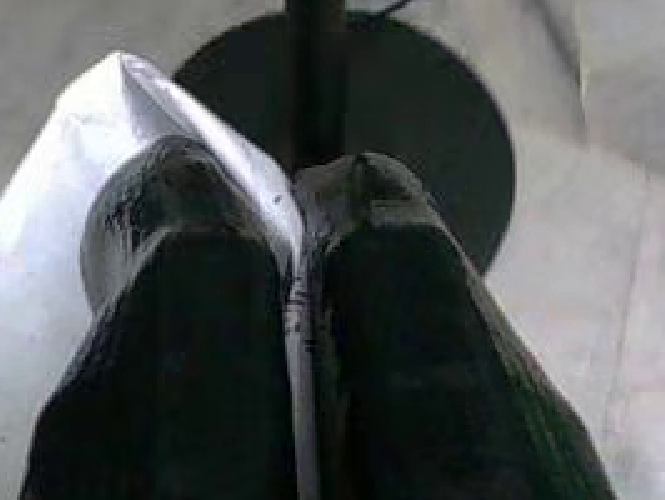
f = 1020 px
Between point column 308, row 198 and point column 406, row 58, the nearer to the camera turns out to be point column 308, row 198.
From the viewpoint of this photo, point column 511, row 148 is 31.1 in away.
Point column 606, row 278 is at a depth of 30.4 in.
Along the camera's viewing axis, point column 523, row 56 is 33.0 in out.
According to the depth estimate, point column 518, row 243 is 30.7 in from the camera.
